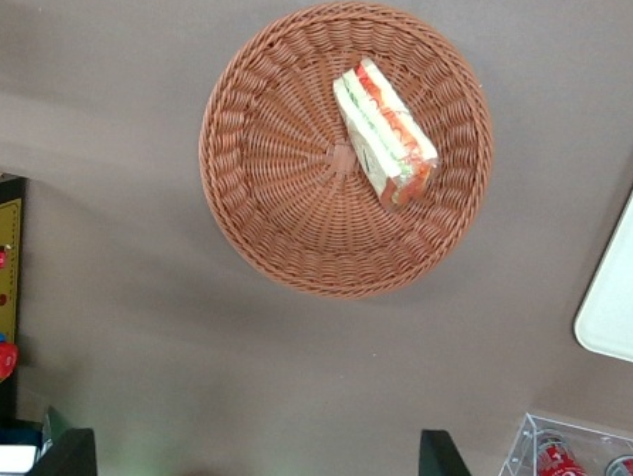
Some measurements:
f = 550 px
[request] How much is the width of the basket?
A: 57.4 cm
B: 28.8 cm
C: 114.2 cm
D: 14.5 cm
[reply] B
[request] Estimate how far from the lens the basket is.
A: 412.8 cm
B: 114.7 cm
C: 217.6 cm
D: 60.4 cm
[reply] D
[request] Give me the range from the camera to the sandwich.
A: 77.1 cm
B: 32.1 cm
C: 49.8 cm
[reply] C
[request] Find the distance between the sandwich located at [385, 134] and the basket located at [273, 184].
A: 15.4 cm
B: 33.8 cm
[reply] A
